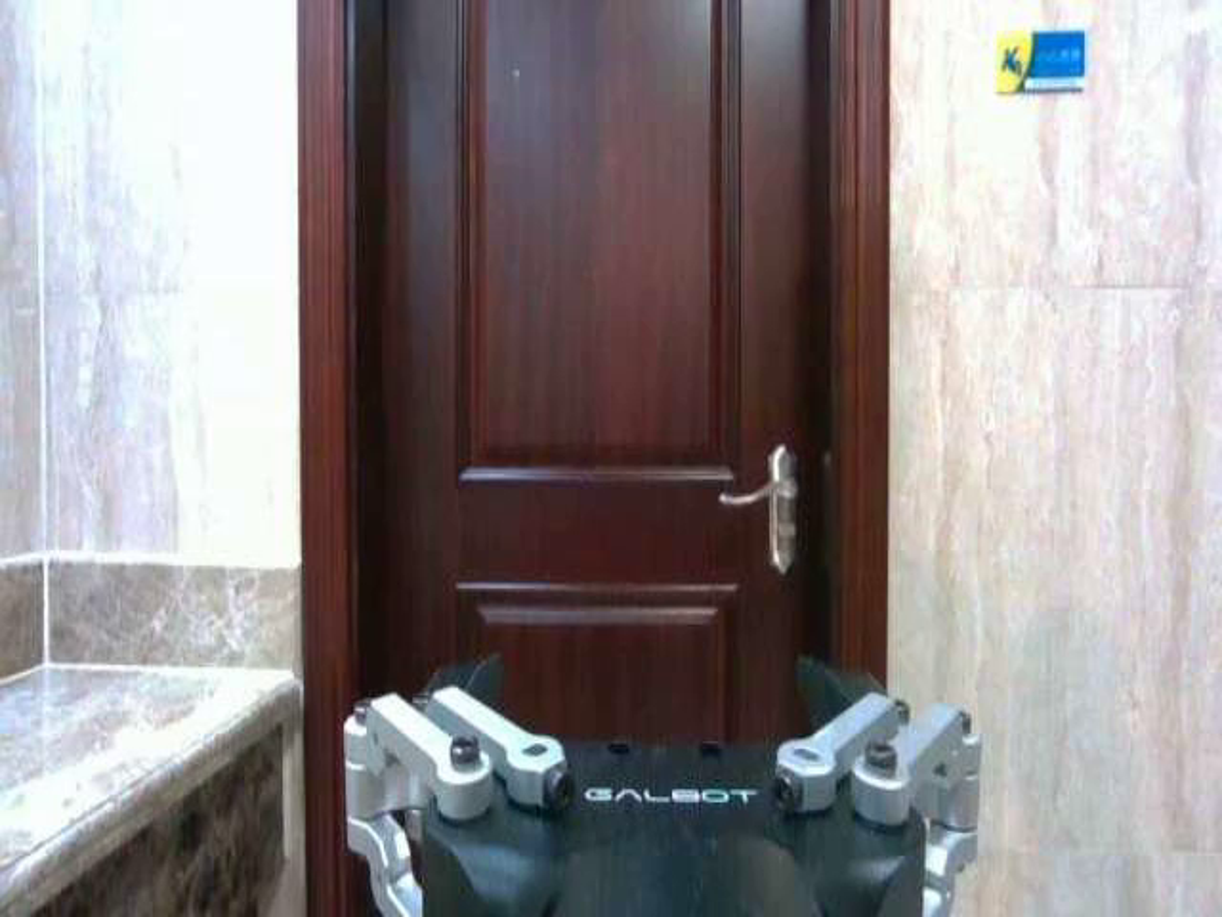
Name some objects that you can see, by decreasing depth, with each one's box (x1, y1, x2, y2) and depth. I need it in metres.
1. brown wooden door: [355, 0, 829, 739]; 0.984 m
2. blue yellow wall sign: [997, 31, 1086, 94]; 0.870 m

